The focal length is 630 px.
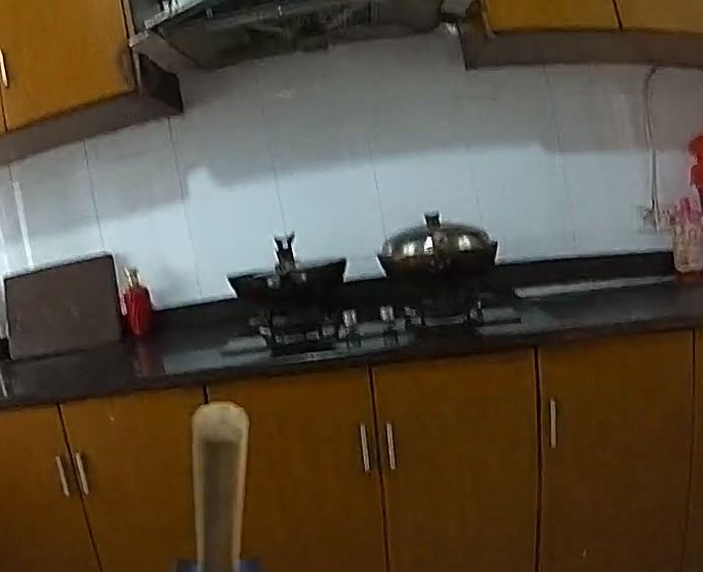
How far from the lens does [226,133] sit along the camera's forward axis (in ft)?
6.268

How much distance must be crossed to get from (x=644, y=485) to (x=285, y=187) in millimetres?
1307

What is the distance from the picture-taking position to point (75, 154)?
1.929 m

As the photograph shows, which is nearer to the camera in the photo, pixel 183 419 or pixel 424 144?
pixel 183 419

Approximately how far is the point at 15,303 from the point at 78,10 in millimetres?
1003

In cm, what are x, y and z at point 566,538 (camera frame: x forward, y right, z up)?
(139.9, 55.2, -58.0)

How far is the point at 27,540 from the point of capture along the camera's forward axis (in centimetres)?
143.6

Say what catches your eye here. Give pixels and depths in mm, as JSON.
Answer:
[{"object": "stove", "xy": [359, 328], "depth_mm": 1522}]

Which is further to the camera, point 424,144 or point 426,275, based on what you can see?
point 424,144

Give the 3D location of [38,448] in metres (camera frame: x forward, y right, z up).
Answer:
(1.406, -0.785, -0.393)

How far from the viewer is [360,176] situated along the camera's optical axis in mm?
1906

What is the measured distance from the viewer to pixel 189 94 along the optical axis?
190.3cm

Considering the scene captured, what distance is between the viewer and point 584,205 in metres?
1.889

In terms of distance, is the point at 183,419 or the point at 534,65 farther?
the point at 534,65

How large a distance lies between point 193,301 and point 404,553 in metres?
1.016

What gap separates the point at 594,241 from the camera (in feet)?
6.219

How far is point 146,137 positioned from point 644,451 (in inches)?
66.41

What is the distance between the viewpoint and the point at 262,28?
5.225 ft
